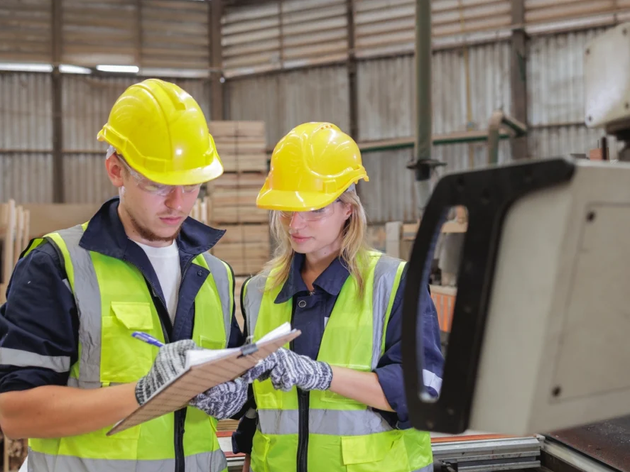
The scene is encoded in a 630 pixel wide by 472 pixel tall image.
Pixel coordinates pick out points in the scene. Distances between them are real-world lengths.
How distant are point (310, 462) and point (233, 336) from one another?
1.66ft

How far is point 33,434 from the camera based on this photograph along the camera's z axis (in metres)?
1.43

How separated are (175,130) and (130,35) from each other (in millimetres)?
11153

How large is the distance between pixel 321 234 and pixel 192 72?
10665 millimetres

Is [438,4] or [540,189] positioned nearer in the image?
[540,189]

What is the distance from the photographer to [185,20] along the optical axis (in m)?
11.7

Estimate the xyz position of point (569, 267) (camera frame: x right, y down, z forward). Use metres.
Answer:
(0.34, 0.04, 0.73)

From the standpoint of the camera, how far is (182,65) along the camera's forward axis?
11645mm

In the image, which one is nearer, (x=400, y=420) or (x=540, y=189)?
(x=540, y=189)

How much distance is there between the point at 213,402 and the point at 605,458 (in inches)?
63.4

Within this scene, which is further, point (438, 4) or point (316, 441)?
point (438, 4)

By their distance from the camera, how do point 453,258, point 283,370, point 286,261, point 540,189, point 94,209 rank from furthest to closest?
point 94,209 > point 453,258 > point 286,261 > point 283,370 > point 540,189

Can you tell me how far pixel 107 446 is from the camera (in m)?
1.53

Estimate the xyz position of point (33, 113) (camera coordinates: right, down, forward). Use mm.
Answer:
(-5897, -2561, 11344)

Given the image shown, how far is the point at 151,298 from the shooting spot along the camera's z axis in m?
1.65

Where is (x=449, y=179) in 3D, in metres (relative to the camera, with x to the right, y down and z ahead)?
(0.21, -0.09, 0.85)

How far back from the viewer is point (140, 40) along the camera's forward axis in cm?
1152

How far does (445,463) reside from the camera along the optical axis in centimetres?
240

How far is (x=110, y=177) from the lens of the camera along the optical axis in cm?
176

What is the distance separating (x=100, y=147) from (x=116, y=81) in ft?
4.75

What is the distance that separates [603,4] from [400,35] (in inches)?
138

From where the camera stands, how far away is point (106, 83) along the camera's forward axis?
11525mm

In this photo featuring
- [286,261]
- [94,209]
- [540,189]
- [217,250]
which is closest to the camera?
[540,189]
